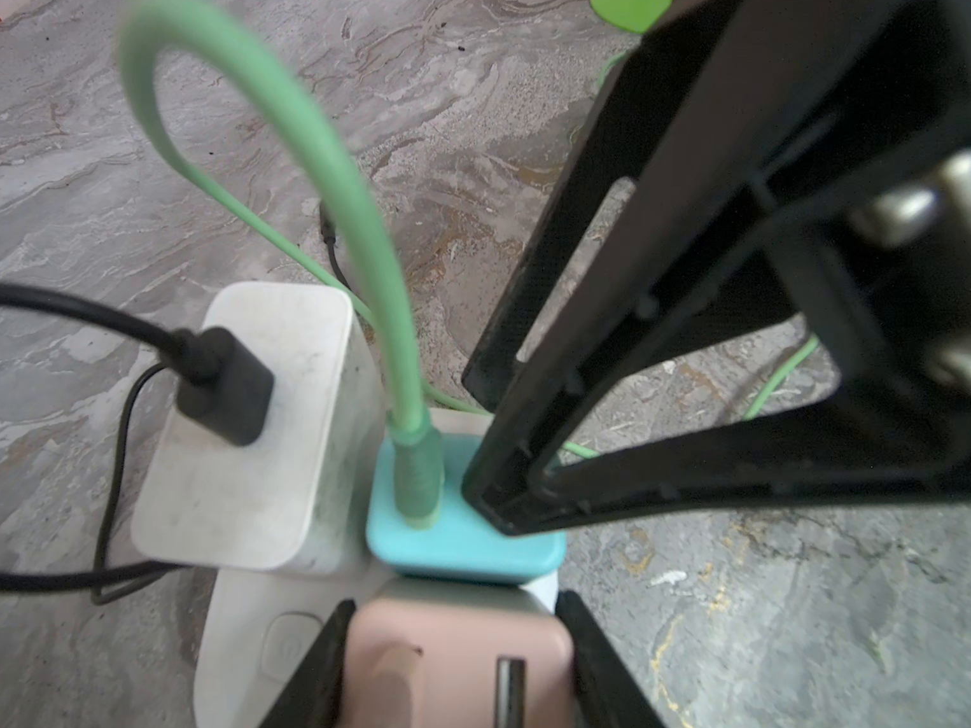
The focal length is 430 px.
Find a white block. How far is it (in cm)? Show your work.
Location: (265, 504)
Opposite edges: (244, 569), (284, 284)
Size in the image = √((284 - 244)² + (569 - 284)²) = 288 px
Actual size ≈ 5.3 cm
Distance = focal length × actual size / size in the image = 430 × 5.3 / 288 = 7.9 cm
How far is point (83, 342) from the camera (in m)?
0.188
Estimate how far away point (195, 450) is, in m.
0.079
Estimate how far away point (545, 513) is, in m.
0.085
